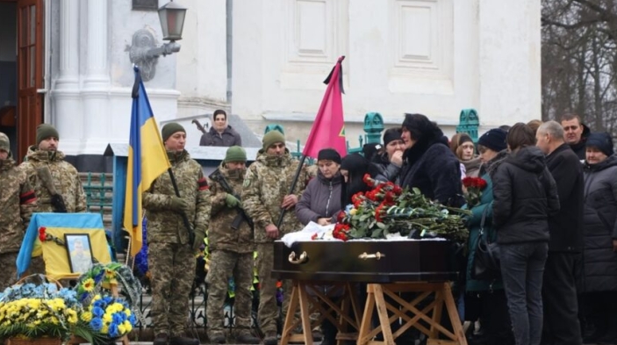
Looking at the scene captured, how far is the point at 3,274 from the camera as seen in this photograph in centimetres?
1473

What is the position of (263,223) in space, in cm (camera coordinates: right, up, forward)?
(-42, -48, 1512)

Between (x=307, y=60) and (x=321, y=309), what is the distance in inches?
574

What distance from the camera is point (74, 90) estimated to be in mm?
21608

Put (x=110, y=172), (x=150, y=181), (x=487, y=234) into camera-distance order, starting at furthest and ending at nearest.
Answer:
1. (x=110, y=172)
2. (x=150, y=181)
3. (x=487, y=234)

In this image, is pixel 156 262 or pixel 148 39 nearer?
pixel 156 262

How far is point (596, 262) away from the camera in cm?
1450

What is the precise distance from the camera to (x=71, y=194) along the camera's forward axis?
1537cm

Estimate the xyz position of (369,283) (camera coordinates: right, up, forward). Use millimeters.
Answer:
(476, -863, 12355)

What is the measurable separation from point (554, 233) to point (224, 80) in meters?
13.5

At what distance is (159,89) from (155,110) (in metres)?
0.28

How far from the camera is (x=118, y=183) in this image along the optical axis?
710 inches

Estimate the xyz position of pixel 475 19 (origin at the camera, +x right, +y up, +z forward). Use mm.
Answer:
(3041, 2785, 29112)

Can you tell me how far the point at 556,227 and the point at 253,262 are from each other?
3.69m

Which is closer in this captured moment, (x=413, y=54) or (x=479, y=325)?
(x=479, y=325)

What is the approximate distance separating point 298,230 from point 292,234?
2.16 m

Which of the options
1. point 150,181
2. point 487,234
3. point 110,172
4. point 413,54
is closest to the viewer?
point 487,234

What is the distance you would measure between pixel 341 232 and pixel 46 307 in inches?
103

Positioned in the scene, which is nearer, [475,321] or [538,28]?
[475,321]

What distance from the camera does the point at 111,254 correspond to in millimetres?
14971

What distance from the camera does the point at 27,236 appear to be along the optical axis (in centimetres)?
1429

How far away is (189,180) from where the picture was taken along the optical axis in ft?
49.2

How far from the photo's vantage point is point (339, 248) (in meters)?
12.6
